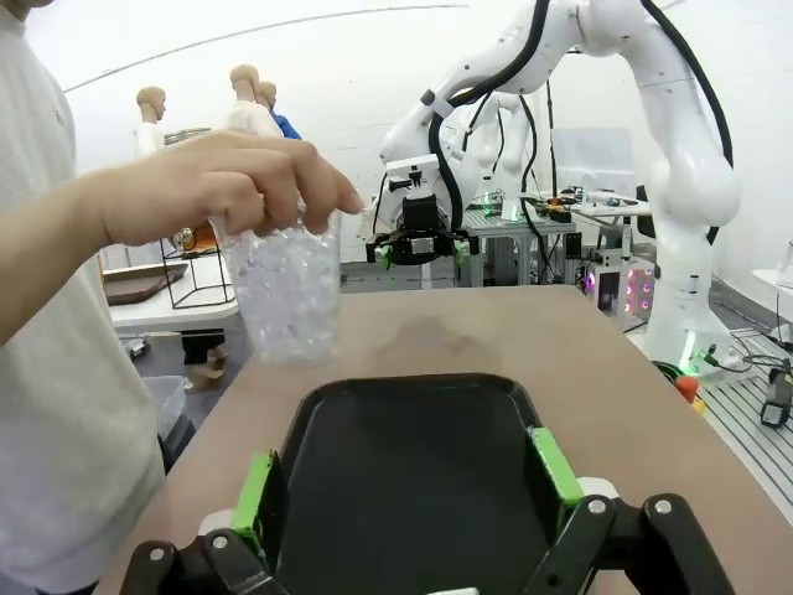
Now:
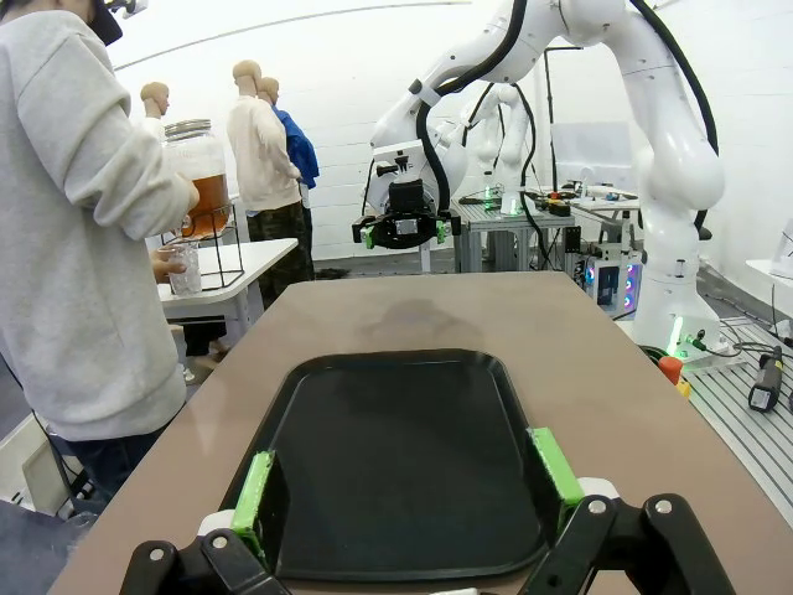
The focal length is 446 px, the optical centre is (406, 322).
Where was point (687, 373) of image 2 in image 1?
[700, 390]
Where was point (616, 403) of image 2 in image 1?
[639, 429]
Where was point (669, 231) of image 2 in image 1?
[683, 246]
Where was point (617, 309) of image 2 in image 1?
[619, 315]
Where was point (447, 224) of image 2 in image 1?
[466, 244]
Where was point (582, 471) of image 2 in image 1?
hidden
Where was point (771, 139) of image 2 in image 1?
[771, 143]
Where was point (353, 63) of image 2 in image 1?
[351, 67]
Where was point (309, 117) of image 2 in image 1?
[306, 120]
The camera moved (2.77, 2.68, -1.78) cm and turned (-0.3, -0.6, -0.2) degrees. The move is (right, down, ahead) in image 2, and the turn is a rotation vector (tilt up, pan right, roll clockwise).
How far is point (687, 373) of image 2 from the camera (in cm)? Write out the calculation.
In image 1: (700, 390)
Lens distortion: too large to triangulate
Depth by eye ~ 69.0 cm
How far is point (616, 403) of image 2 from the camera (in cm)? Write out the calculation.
In image 1: (639, 429)
Lens distortion: too large to triangulate
Depth by eye ~ 45.9 cm
